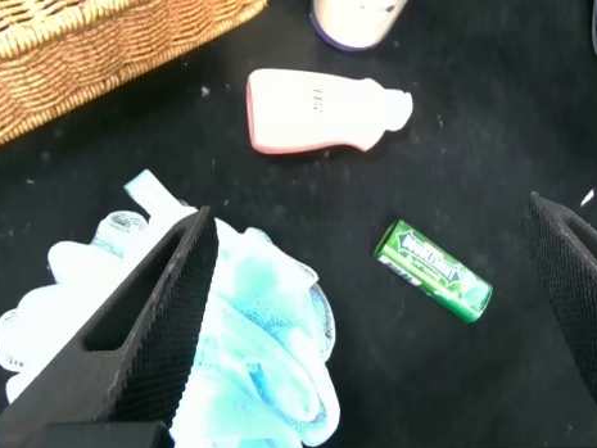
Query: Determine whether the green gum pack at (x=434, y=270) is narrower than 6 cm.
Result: Yes.
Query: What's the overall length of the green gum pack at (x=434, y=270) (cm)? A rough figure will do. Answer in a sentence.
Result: I'd say 8 cm.
